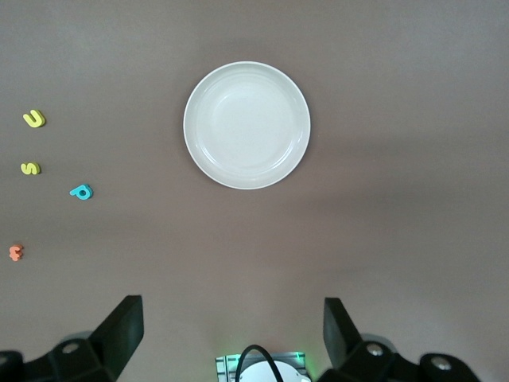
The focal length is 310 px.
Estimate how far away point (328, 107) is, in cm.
49.8
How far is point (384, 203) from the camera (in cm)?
55.8
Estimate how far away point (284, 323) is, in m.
0.643
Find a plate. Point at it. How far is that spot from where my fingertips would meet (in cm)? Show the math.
Where the fingertips would meet: at (236, 304), depth ≈ 16.4 cm
Plate: at (248, 122), depth ≈ 49.8 cm
Forward = object depth − fingertip depth = 49.8 − 16.4 = 33.4 cm
Right of the fingertips ≈ -0.2 cm
Down from the fingertips ≈ -17.2 cm
Distance = √(forward² + right² + down²) = √(33.4² + (-0.2)² + (-17.2)²) = 37.6 cm
